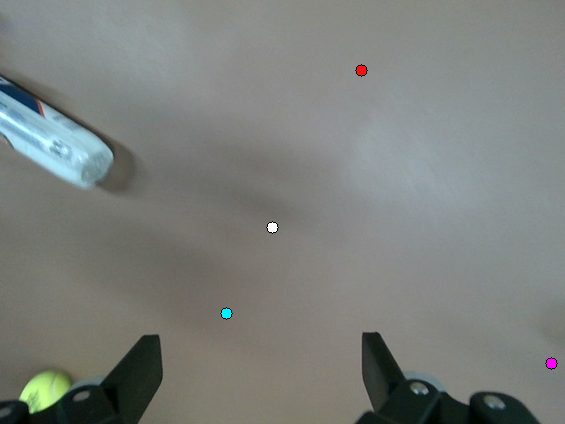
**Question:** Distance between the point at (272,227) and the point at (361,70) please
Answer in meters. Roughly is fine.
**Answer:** Close to 0.24 metres.

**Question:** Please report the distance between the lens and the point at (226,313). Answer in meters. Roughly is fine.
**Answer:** The depth is 0.52 metres.

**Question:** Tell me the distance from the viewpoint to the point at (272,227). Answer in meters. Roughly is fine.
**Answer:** About 0.49 metres.

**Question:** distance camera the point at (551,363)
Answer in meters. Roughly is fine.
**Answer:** The depth is 0.46 metres.

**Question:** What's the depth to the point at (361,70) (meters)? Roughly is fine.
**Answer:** Roughly 0.43 metres.

